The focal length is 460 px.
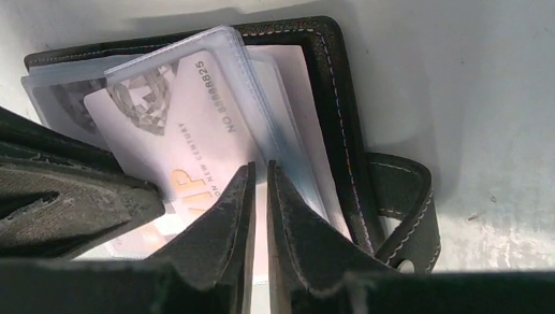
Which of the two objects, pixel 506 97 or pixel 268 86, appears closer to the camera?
pixel 506 97

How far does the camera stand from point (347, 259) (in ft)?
0.258

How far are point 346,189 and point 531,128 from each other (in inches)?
1.97

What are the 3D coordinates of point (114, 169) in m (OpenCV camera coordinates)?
(-0.062, 0.005, 0.174)

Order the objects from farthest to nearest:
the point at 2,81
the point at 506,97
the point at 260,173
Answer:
the point at 2,81 → the point at 260,173 → the point at 506,97

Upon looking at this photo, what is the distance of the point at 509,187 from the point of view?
11.4cm

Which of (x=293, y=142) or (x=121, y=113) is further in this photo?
(x=121, y=113)

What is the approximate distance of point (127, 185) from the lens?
0.163 m

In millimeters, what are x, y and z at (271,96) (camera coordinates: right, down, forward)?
(-2, -18, 134)

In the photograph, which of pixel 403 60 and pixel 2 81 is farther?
pixel 2 81

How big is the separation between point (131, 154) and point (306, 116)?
7.5 cm

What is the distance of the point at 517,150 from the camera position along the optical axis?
0.108m

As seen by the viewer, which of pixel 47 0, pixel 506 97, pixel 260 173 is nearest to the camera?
pixel 506 97

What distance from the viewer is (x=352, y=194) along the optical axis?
132 millimetres

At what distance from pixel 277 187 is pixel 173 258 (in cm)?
4.6

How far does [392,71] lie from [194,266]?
0.069m

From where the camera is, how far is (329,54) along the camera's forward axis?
0.375ft

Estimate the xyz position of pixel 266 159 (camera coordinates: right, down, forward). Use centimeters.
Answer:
(-0.3, 0.1, 14.7)

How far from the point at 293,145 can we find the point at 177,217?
6.8 cm

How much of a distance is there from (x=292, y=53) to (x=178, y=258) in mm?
64

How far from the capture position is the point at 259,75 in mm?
133

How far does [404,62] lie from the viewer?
11.1 cm

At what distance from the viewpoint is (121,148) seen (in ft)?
0.560
